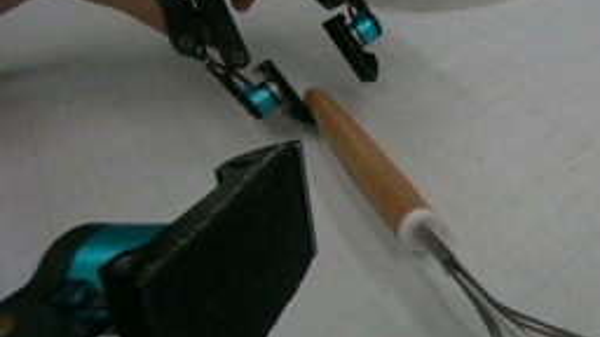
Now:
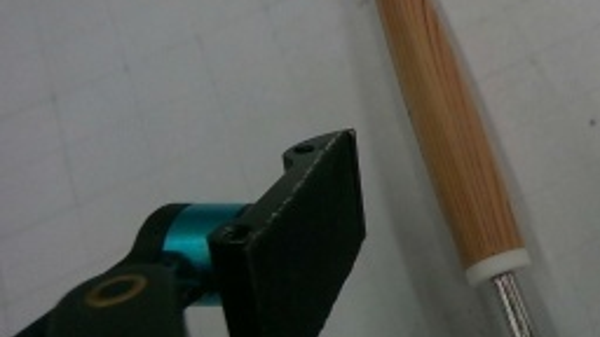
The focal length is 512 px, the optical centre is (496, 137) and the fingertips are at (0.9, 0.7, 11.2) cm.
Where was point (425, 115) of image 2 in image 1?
[360, 165]
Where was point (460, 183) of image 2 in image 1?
[390, 183]
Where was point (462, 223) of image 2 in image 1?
[390, 203]
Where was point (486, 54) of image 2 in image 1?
[408, 142]
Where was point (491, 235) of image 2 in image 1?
[407, 202]
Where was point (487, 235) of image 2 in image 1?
[405, 203]
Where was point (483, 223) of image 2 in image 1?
[402, 197]
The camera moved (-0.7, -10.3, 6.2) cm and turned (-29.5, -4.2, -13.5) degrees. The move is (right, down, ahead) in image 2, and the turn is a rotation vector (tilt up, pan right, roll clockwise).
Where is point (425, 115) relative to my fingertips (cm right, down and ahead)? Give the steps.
In image 1: (360, 165)
Lens distortion: small
Corrected for the turn = (360, 165) rotated by (29.5, 4.2, 13.5) degrees = (416, -146)
Parallax in y = -146 − 115 = -261 px
Pixels from centre = -146 − 137 = -283 px
Depth = (focal length × move down − pixels from centre × move ahead) / parallax = (512 × (-10.3) − (-283) × 6.2) / (-261) = (-5273.6 − (-1754.6)) / (-261) = -3519 / (-261) = 13.5 cm
Right of the camera = (x − centre x) × depth / focal length = (425 − 496) × 13.5 / 512 = -1.9 cm
Down from the camera = (y − centre y) × depth / focal length = (115 − 137) × 13.5 / 512 = -0.6 cm
Offset = (right, down, depth) − fingertips = (-1.9, -0.6, 13.5) − (0.9, 0.7, 11.2) = (-2.8, -1.3, 2.3) cm
If I closed now, would that point be between the fingertips? no
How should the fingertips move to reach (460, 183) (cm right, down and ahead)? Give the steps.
In image 1: (390, 183)
Lens distortion: small
Corrected for the turn = (390, 183) rotated by (29.5, 4.2, 13.5) degrees = (445, -117)
Parallax in y = -117 − 183 = -300 px
Pixels from centre = -117 − 137 = -254 px
Depth = (focal length × move down − pixels from centre × move ahead) / parallax = (512 × (-10.3) − (-254) × 6.2) / (-300) = (-5273.6 − (-1574.8)) / (-300) = -3698.8 / (-300) = 12.3 cm
Right of the camera = (x − centre x) × depth / focal length = (460 − 496) × 12.3 / 512 = -0.9 cm
Down from the camera = (y − centre y) × depth / focal length = (183 − 137) × 12.3 / 512 = 1.1 cm
Offset = (right, down, depth) − fingertips = (-0.9, 1.1, 12.3) − (0.9, 0.7, 11.2) = (-1.8, 0.4, 1.1) cm
If I closed now, would that point be between the fingertips? maybe
